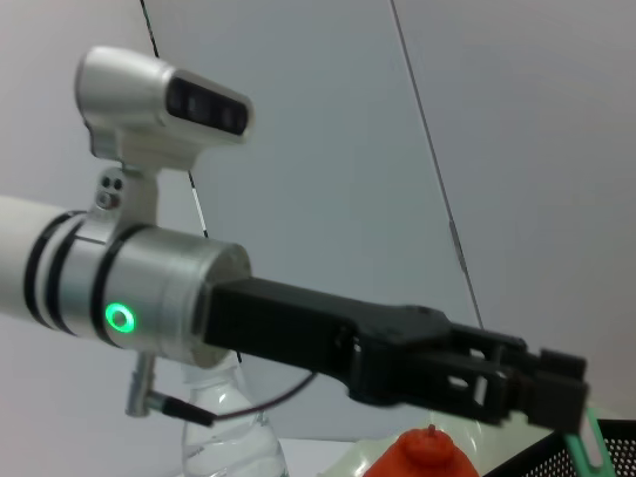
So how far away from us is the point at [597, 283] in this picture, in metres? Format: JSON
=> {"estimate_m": 0.555}
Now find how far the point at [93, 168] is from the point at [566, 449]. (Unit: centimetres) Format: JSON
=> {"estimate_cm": 71.7}
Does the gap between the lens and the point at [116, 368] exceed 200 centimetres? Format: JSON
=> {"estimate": false}
